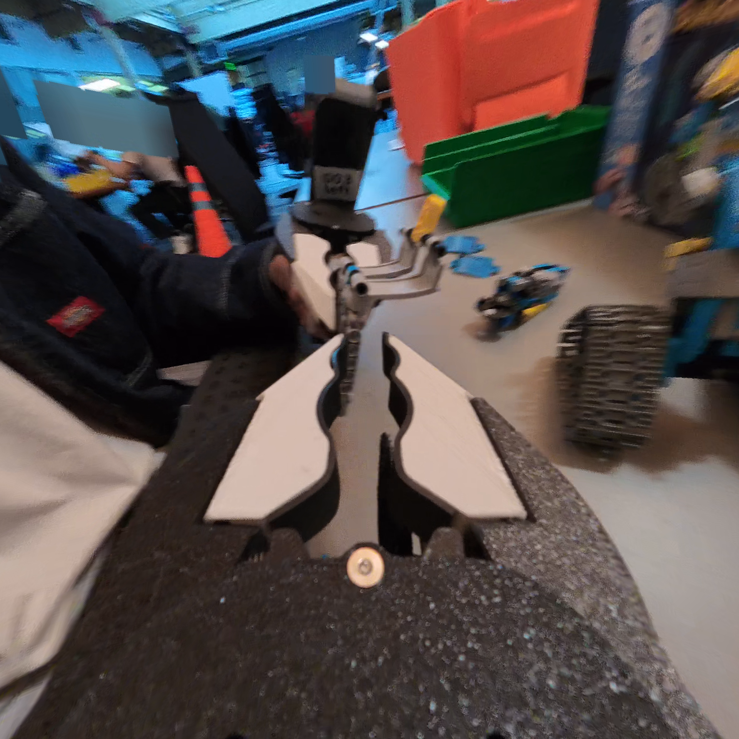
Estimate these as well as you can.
- Looking at this photo, what's the depth of the green bin at (511, 176)?
- 0.485 m.
- Which one is farther, camera-wise: the tracked vehicle at (611, 376) or the small blue model at (516, 291)?
- The small blue model.
- Tell me the distance from the viewpoint to the spot at pixel (500, 361).
- 0.298 m.
- Let me check the distance from the tracked vehicle at (611, 376) to the spot at pixel (28, 292).
- 0.457 m.
- What's the range from the camera to the spot at pixel (62, 199)?
- 0.315 m.
